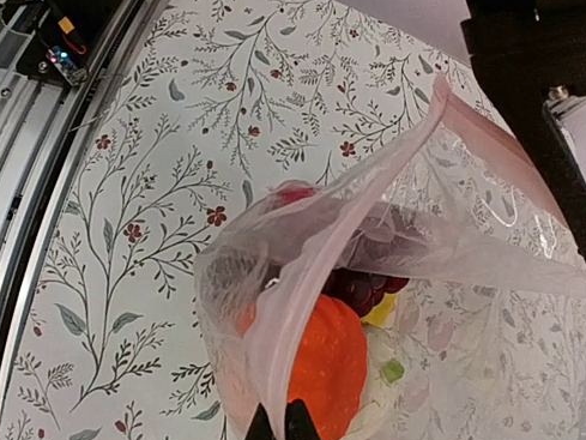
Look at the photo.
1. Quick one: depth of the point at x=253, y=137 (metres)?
0.403 m.
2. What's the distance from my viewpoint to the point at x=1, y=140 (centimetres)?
31.3 cm.
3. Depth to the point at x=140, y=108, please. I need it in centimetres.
37.2 cm.
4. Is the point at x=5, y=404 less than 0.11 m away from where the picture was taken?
No.
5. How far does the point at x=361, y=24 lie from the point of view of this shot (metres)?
0.511 m.
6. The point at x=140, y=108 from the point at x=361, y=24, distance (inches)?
12.7 in.
